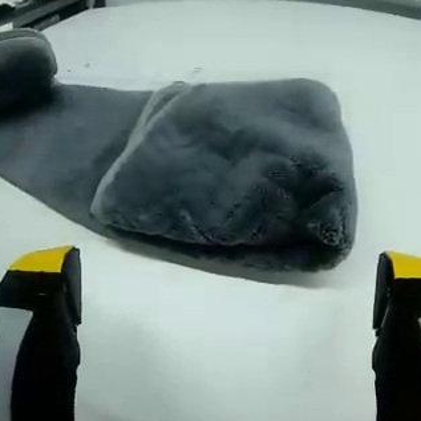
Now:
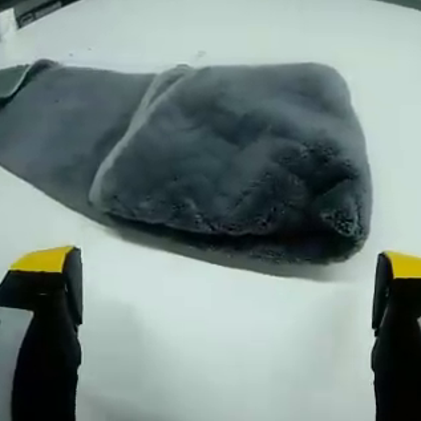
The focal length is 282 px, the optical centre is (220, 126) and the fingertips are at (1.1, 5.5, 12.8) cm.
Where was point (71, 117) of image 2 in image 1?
[71, 133]
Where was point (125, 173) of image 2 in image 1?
[125, 187]
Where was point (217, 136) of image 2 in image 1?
[211, 151]
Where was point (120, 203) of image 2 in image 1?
[120, 216]
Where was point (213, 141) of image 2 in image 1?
[207, 157]
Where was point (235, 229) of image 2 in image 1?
[228, 239]
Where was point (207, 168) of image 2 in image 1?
[202, 182]
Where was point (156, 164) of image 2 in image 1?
[153, 178]
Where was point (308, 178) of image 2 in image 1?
[296, 191]
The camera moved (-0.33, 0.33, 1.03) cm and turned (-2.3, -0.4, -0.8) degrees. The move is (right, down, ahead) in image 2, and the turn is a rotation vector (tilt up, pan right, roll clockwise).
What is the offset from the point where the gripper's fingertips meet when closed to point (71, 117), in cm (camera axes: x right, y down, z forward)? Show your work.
Match in image 1: (71, 133)
Lens distortion: too large to triangulate
Depth ≈ 25.7 cm
Right of the camera ≈ -15.2 cm
Down from the camera ≈ -0.9 cm
From the fingertips = (right, down, depth) - fingertips = (-15.2, -0.9, 25.7) - (1.1, 5.5, 12.8) = (-16.3, -6.4, 12.9) cm
If I closed now, would that point be between the fingertips? no
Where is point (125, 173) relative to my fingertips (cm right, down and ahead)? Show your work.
Match in image 1: (125, 187)
Lens distortion: small
With the camera's turn undone = (125, 187) rotated by (2.3, 0.4, 0.8) degrees = (127, 174)
Disparity in x = 127 - 125 = 2 px, too small to triangulate
Depth ≈ 15.7 cm
Right of the camera ≈ -5.6 cm
Down from the camera ≈ 2.8 cm
From the fingertips = (right, down, depth) - fingertips = (-5.6, 2.8, 15.7) - (1.1, 5.5, 12.8) = (-6.7, -2.7, 2.9) cm
If I closed now, would that point be between the fingertips? no
